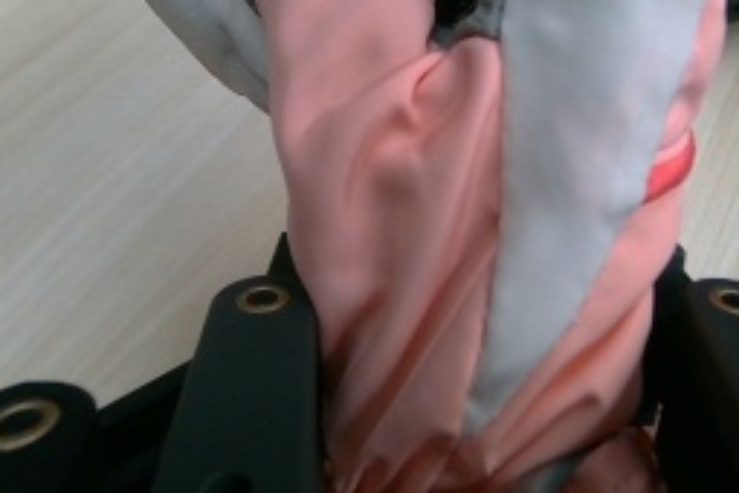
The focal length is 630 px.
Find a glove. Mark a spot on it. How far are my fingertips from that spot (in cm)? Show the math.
Where the fingertips would meet: at (459, 201), depth ≈ 11.4 cm
Glove: at (485, 134), depth ≈ 6.7 cm
Ahead = object depth - fingertip depth = 6.7 - 11.4 = -4.7 cm
Right of the fingertips ≈ -0.1 cm
Down from the fingertips ≈ -1.0 cm
Total distance = √(ahead² + right² + down²) = √((-4.7)² + (-0.1)² + (-1.0)²) = 4.8 cm
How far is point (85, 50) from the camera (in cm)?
25.0
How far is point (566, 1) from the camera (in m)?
0.063
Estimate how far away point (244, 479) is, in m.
0.051
